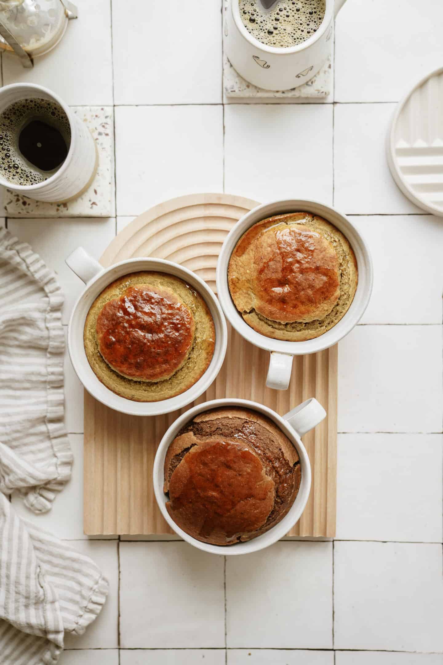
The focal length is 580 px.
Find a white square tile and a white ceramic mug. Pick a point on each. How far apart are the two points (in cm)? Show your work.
White square tile: pixel (365, 161), depth ≈ 53.8 cm
White ceramic mug: pixel (308, 345), depth ≈ 47.5 cm
Difference across the image ≈ 17.9 cm
Depth difference = 53.8 - 47.5 = 6.3 cm
Straight-line distance = √(difference across the image² + depth difference²) = √(17.9² + 6.3²) = 19.0 cm
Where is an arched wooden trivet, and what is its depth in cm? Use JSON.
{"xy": [237, 377], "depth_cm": 51.7}
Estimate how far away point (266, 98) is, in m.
0.53
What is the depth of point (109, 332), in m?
0.47
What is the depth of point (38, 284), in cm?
53.4
